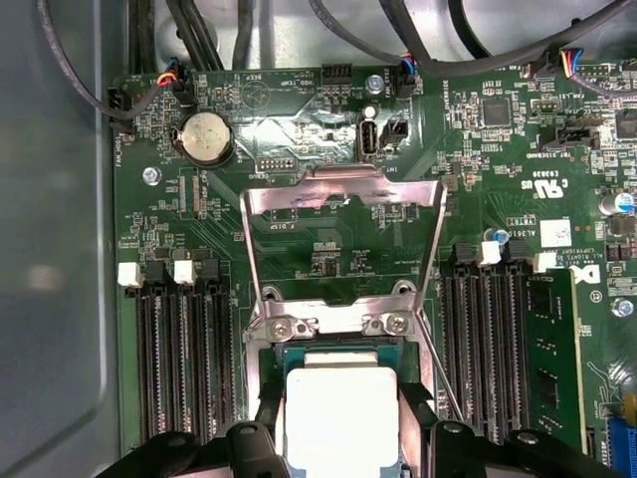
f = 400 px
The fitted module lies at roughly 14.6cm from the camera.
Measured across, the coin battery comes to 2.4cm.
